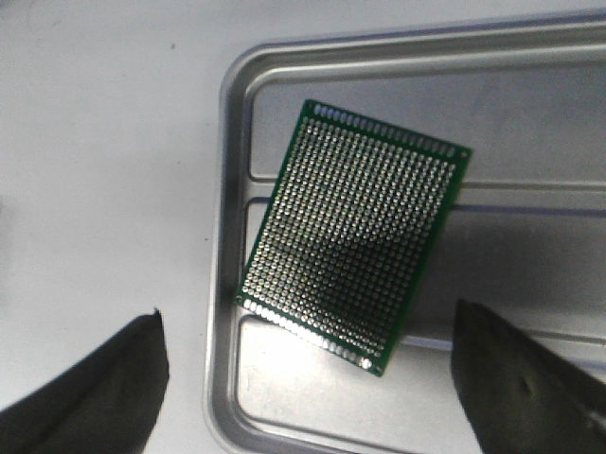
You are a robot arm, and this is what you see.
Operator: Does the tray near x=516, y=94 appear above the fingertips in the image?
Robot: Yes.
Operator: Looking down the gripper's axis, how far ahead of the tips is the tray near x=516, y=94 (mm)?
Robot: About 55 millimeters, forward only.
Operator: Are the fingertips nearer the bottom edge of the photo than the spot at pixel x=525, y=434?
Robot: No.
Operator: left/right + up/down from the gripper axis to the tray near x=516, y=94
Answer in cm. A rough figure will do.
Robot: Shift 6 centimeters right and 5 centimeters up.
